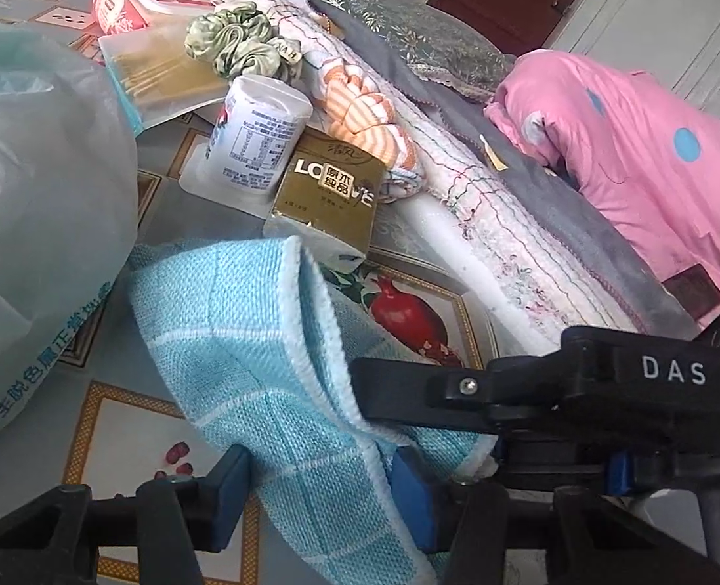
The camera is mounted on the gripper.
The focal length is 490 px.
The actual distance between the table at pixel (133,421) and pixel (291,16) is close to 37 centimetres.
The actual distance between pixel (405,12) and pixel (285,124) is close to 55 centimetres.
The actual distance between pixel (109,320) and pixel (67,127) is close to 8 centimetres.
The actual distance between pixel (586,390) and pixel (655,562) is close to 5 centimetres.
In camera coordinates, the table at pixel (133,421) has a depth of 15 centimetres.
